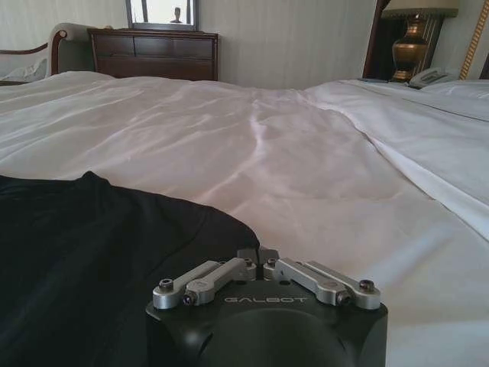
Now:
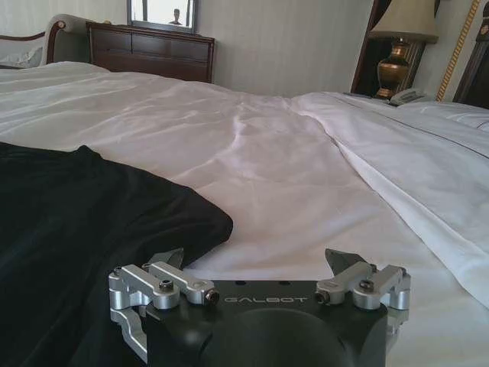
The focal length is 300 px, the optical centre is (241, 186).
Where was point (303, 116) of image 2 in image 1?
[326, 110]
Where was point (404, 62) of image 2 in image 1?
[421, 40]
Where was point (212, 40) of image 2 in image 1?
[216, 35]
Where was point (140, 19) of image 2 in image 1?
[141, 21]
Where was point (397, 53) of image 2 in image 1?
[413, 31]
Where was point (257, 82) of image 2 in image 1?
[265, 75]
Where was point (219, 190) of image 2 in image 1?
[252, 215]
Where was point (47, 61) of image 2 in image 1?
[52, 73]
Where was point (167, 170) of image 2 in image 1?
[187, 192]
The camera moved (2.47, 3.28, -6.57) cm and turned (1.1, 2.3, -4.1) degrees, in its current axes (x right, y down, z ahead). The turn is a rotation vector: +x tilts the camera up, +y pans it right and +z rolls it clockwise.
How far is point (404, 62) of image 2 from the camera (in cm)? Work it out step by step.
Match in image 1: (421, 40)
Lens distortion: small
With the camera's turn undone = (421, 40) rotated by (-1.1, -2.3, 4.1) degrees = (413, 63)
Parallax in x = 413 - 404 = 9 px, too small to triangulate
Depth ≈ 198.9 cm
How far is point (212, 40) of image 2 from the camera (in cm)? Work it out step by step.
Match in image 1: (216, 35)
Lens distortion: small
With the camera's turn undone = (216, 35) rotated by (-1.1, -2.3, 4.1) degrees = (215, 40)
Parallax in x = 215 - 212 = 3 px, too small to triangulate
Depth ≈ 267.5 cm
